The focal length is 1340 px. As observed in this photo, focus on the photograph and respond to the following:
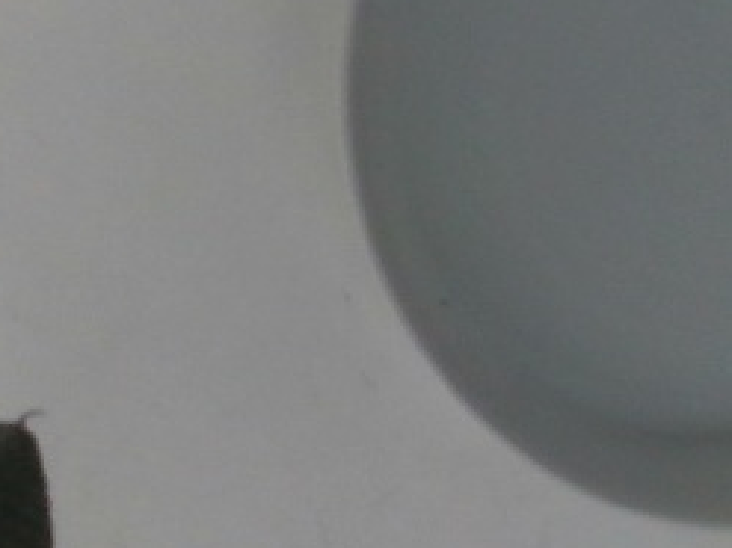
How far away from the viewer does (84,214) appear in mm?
282

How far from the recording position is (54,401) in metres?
0.283

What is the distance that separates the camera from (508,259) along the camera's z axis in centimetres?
29.1

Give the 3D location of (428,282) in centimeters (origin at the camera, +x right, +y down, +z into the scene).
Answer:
(1.3, 0.2, 28.6)

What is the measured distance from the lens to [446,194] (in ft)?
0.943

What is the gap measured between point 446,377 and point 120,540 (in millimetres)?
76

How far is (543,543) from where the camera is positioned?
305mm

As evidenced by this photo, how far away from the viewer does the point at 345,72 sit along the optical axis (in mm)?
283

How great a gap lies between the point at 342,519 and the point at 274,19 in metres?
0.109

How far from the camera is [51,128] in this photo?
0.280 meters

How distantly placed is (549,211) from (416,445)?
5.9 centimetres

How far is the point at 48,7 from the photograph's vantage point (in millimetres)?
279

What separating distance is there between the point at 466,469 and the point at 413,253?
0.051m

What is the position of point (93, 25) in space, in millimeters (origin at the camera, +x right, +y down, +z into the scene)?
(-57, -52, 280)

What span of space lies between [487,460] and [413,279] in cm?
4.7

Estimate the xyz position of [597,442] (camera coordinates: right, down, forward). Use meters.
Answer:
(0.050, 0.037, 0.293)

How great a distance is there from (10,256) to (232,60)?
0.201 feet

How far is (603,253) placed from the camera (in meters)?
0.296
